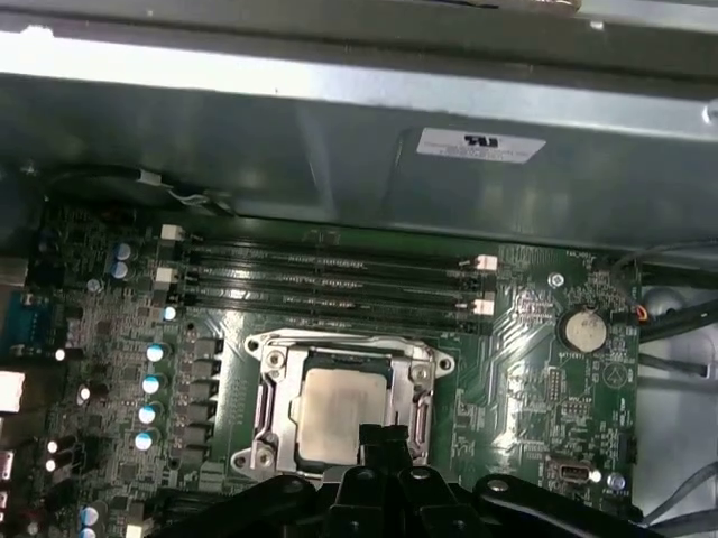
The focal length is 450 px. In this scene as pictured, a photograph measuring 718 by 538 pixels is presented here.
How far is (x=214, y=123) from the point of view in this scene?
0.120 meters

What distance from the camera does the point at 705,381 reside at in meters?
0.232

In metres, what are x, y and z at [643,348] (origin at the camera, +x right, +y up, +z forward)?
(0.153, -0.039, 0.234)

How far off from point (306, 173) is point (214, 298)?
9.5cm

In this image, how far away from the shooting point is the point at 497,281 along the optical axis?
0.726ft

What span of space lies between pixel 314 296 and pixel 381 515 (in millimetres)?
136

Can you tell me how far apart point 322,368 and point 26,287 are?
0.149 meters

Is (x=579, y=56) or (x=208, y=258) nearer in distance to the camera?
(x=579, y=56)

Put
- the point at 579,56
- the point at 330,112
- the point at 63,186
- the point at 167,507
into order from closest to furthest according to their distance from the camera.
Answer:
the point at 579,56 → the point at 330,112 → the point at 63,186 → the point at 167,507

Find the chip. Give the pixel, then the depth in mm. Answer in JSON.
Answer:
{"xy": [342, 398], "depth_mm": 207}

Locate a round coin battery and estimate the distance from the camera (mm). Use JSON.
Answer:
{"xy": [585, 327], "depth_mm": 213}

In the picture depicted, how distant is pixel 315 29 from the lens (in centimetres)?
7.4

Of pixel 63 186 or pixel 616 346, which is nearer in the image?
pixel 63 186

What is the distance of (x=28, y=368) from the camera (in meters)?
0.193

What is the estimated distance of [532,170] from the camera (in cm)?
12.7

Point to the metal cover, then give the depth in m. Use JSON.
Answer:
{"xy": [424, 409], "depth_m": 0.210}

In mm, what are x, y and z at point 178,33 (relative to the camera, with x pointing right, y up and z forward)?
(-30, 41, 74)

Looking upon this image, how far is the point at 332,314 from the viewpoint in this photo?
0.216 m

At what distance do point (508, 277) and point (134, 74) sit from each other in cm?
18.9

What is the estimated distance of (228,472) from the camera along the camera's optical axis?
21.2 cm
